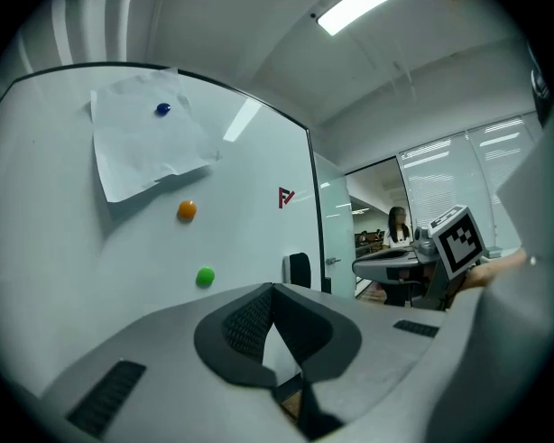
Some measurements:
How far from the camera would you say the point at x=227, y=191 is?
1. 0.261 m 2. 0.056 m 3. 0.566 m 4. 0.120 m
1
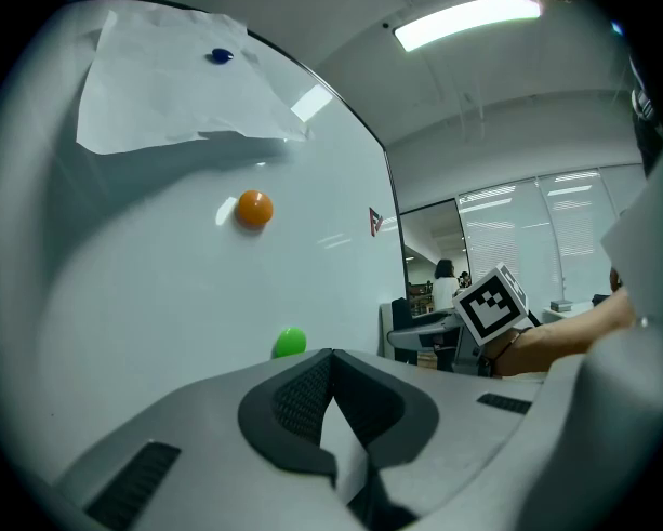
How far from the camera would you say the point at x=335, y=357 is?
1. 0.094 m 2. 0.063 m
1
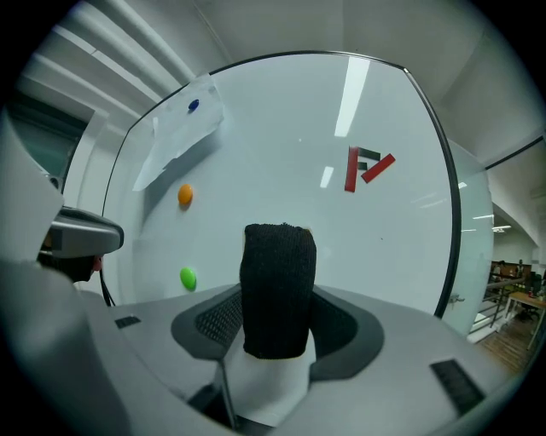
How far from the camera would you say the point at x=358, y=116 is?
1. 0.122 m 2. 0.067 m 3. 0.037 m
1
